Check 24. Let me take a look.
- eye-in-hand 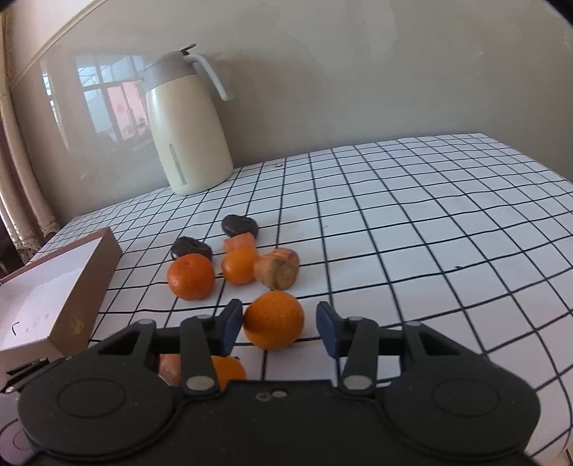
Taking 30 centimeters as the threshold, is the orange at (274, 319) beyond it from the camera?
No.
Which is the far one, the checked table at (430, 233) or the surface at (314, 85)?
The surface at (314, 85) lies farther out.
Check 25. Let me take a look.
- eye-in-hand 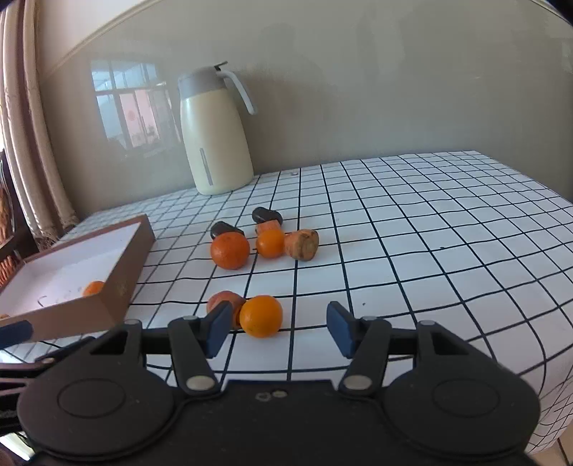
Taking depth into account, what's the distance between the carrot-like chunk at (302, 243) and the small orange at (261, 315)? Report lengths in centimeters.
~9.7 centimeters
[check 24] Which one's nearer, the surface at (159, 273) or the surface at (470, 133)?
the surface at (159, 273)
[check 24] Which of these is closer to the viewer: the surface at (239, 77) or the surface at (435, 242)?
the surface at (435, 242)
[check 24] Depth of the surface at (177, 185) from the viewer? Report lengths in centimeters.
Maybe 46.6 centimeters.
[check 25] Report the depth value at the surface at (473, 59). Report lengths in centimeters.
42.0 centimeters or so.
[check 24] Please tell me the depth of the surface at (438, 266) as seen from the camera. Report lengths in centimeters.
The surface at (438, 266) sits about 19.1 centimeters away.
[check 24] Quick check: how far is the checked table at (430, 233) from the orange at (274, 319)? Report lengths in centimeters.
I get 18.1 centimeters.
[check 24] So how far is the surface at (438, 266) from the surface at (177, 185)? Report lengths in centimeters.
My estimate is 44.2 centimeters.
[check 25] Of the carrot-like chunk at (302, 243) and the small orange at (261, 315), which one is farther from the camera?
Farther: the carrot-like chunk
